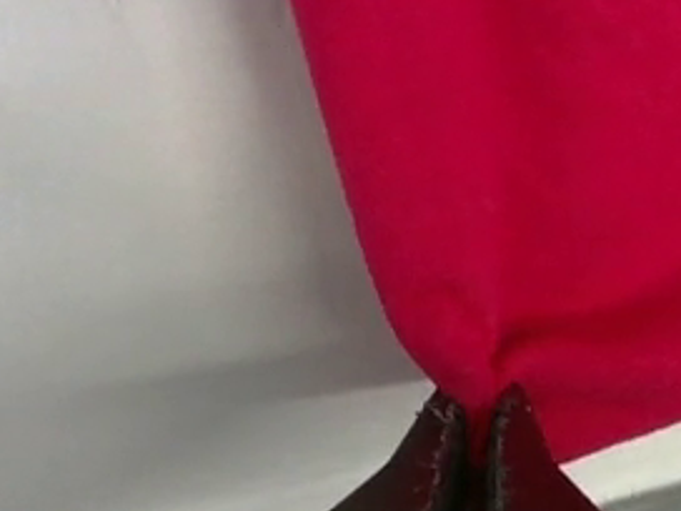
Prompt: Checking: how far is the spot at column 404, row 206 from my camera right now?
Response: 14.6 centimeters

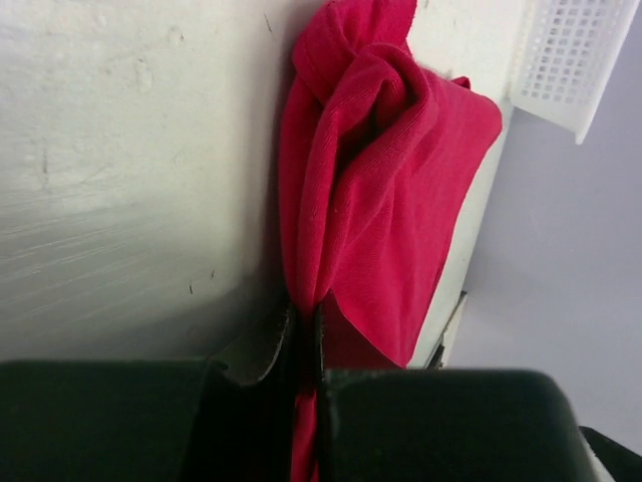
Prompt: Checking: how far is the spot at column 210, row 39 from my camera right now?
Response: 8.5 centimeters

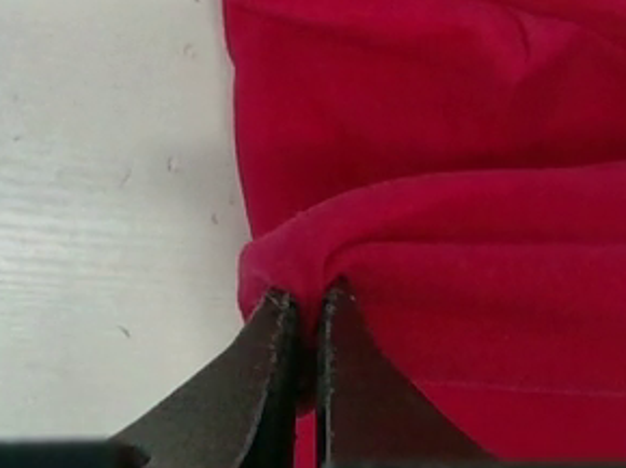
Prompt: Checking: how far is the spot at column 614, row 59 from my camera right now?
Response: 21.5 centimeters

